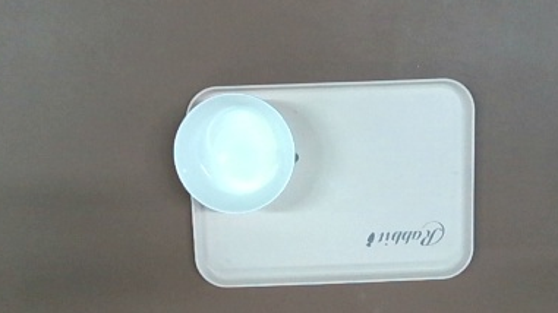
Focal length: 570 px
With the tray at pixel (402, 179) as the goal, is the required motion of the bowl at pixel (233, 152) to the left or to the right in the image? right
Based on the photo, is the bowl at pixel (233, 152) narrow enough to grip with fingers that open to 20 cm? Yep
